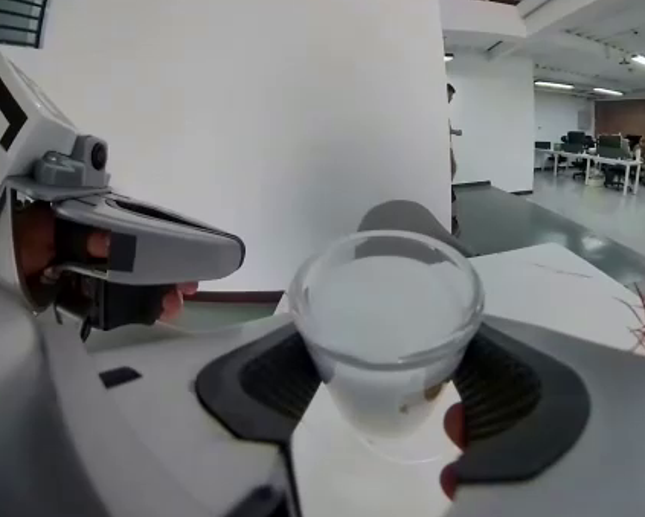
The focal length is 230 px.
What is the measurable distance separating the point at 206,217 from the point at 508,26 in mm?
3864

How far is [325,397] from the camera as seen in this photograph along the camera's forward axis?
1.015 feet

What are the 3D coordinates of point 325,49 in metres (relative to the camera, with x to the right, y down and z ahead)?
(-0.046, -1.074, 0.911)

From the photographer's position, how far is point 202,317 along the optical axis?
187.2 centimetres

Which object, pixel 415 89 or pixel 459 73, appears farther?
pixel 459 73

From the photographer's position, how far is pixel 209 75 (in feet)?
3.56

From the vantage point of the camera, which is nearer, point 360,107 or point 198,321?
point 360,107

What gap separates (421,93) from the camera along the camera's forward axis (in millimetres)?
915

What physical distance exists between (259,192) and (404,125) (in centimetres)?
92.7

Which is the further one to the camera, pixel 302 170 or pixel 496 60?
pixel 496 60

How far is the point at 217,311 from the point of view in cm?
190.1

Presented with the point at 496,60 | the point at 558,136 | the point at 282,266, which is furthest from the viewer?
the point at 558,136

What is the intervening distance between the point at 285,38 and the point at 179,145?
93.1 cm

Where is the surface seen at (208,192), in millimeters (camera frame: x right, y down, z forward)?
(-752, -389, 1436)

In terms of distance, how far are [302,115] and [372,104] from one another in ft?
1.27

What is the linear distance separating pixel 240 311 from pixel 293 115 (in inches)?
57.29

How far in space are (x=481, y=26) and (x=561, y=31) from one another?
141.1 cm

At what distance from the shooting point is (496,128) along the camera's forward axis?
286.1cm

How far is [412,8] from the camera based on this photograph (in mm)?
702

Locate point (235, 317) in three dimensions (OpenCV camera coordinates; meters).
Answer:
(-0.658, 0.456, 1.796)

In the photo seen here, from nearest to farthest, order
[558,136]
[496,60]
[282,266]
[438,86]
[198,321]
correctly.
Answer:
1. [438,86]
2. [282,266]
3. [198,321]
4. [496,60]
5. [558,136]

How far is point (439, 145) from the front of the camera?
1.02 m

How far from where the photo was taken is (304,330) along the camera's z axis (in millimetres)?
79
